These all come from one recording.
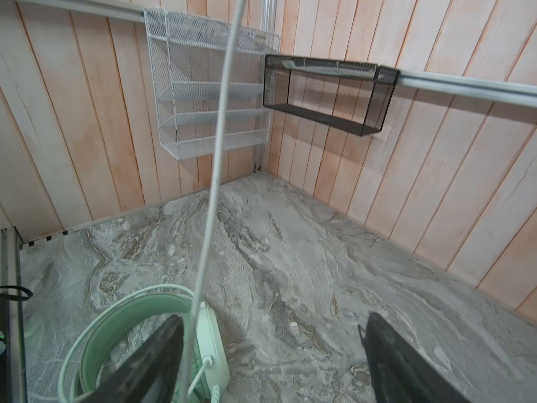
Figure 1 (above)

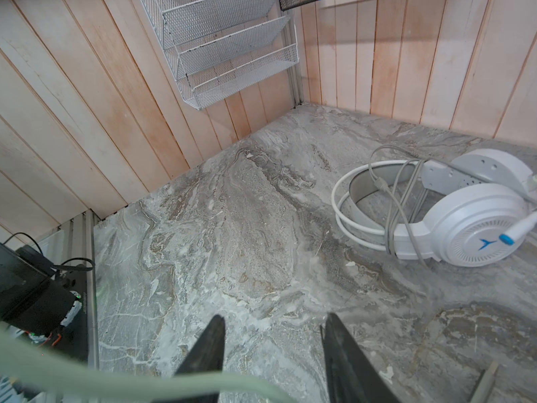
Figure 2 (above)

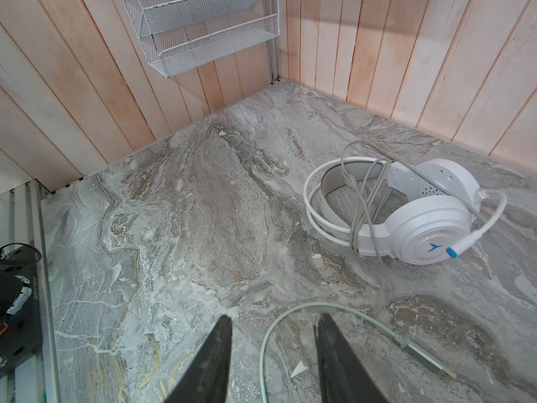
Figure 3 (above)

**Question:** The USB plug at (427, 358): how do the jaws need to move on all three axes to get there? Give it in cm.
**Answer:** 17 cm right, 17 cm down and 8 cm forward to get there.

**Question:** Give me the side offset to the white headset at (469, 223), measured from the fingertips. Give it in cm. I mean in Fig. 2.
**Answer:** Something like 20 cm right.

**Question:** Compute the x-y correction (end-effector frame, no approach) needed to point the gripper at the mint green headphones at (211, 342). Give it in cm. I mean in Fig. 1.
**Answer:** 7 cm left and 18 cm down to line up with the mint green headphones at (211, 342).

